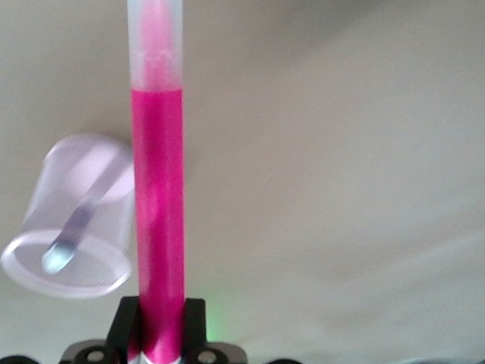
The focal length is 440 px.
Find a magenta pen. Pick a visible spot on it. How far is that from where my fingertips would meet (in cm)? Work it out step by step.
Where the fingertips would meet: at (165, 324), depth ≈ 16.4 cm
Magenta pen: at (156, 164), depth ≈ 12.9 cm
Forward = object depth − fingertip depth = 12.9 − 16.4 = -3.5 cm
Right of the fingertips ≈ 0.0 cm
Down from the fingertips ≈ -6.0 cm
Straight-line distance = √(forward² + right² + down²) = √((-3.5)² + 0.0² + (-6.0)²) = 6.9 cm
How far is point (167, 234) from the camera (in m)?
0.136
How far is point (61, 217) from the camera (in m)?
0.293
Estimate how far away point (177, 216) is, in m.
0.137
